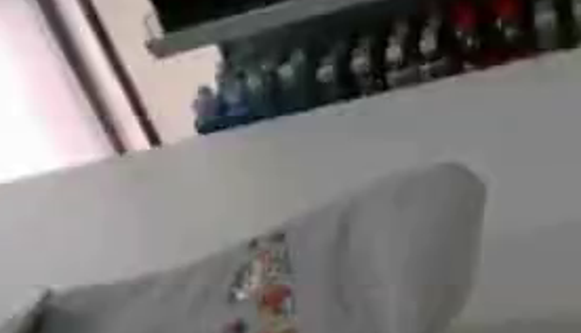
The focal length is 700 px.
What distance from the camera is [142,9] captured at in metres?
2.157

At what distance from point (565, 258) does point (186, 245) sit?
0.247 meters

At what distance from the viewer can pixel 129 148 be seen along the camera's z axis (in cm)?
239.8

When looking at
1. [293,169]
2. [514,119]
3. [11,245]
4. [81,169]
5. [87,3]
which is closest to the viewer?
[514,119]

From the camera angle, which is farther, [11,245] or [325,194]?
[11,245]

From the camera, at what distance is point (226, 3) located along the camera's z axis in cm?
140.8

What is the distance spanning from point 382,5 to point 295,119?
969 mm

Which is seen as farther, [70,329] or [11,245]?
[11,245]

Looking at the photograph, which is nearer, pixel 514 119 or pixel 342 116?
pixel 514 119

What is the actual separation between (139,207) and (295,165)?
0.127 metres

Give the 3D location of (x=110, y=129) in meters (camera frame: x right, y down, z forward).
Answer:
(-0.571, -0.114, 2.374)

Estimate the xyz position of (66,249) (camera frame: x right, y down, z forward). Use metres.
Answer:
(-0.159, 0.061, 0.526)

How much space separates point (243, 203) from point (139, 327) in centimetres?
14.9

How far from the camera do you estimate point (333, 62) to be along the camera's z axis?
4.683 ft

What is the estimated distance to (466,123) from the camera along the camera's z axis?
0.462 metres

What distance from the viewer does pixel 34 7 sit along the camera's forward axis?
88.62 inches

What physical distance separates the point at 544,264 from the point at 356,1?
1.031 metres

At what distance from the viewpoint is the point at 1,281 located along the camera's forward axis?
0.520 meters

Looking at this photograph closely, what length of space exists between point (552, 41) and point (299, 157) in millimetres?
857

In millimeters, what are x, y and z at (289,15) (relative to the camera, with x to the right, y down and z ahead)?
(3, -279, 1338)

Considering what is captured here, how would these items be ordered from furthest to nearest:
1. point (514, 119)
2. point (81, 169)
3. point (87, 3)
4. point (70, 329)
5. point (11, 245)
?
point (87, 3) > point (81, 169) > point (11, 245) > point (514, 119) > point (70, 329)

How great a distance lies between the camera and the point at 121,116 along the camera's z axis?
2.362m

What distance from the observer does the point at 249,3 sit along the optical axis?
137.2 centimetres
